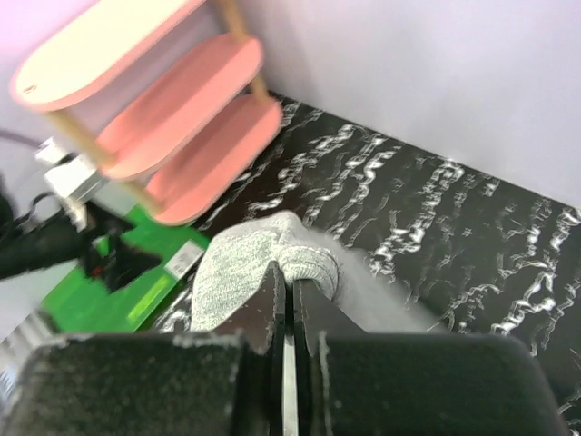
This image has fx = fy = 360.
the surface at [152, 263] distance from lens - 488 mm.
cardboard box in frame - No.
pink shelf position in the image - [182, 135]
Distance (the surface at [314, 100], the surface at [396, 228]) - 373 mm.
